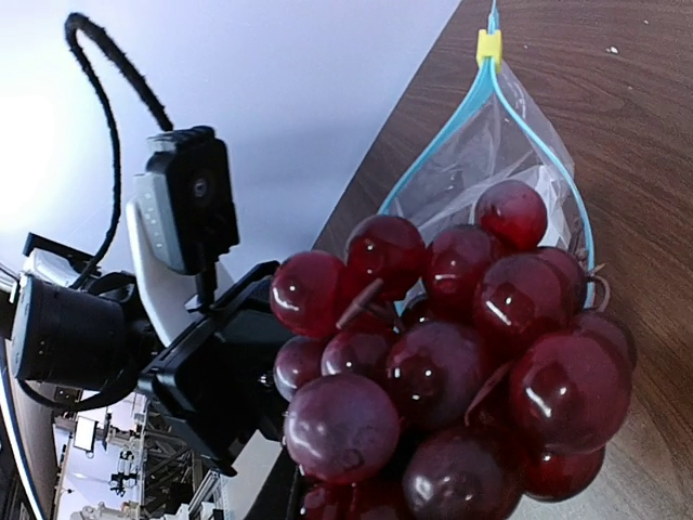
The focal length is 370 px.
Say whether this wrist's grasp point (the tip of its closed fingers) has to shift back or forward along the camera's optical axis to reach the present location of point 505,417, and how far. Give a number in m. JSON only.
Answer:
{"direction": "back", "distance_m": 0.027}

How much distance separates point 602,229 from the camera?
0.234 meters

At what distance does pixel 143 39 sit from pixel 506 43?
55.1 centimetres

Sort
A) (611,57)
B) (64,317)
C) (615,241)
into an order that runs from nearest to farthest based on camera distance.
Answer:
(64,317), (615,241), (611,57)

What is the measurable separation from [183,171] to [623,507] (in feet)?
0.985

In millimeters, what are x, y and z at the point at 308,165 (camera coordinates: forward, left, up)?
(647, 79, 166)

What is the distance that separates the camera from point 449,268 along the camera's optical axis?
0.268ft

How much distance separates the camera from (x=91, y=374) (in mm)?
153

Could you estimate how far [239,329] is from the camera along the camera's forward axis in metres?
0.137

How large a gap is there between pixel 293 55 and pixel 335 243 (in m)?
0.328

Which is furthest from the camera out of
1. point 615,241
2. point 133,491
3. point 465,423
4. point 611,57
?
point 133,491

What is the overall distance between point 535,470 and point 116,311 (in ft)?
0.679

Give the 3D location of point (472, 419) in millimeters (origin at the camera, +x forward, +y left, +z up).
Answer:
(66, -24, -33)

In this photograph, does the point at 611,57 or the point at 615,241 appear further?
the point at 611,57

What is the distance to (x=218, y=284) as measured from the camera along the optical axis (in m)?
0.172

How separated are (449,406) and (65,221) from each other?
30.65 inches

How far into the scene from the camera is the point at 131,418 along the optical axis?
9.792 feet

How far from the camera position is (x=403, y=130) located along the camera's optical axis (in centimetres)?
54.2

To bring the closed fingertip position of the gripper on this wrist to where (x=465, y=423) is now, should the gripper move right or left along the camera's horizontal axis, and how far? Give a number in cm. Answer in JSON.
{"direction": "right", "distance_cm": 2.1}

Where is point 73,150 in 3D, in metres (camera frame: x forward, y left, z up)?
(0.512, 0.504, 0.194)

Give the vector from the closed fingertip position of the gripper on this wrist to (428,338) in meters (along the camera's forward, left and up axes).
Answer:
(-0.022, -0.013, 0.039)

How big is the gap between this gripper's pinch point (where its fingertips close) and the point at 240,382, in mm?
69

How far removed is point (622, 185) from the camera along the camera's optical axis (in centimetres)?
22.6

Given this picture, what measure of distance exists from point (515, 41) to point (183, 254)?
1.478 feet

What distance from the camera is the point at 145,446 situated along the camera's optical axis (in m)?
2.814

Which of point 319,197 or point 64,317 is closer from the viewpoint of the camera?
point 64,317

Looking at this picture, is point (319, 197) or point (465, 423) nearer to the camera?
point (465, 423)
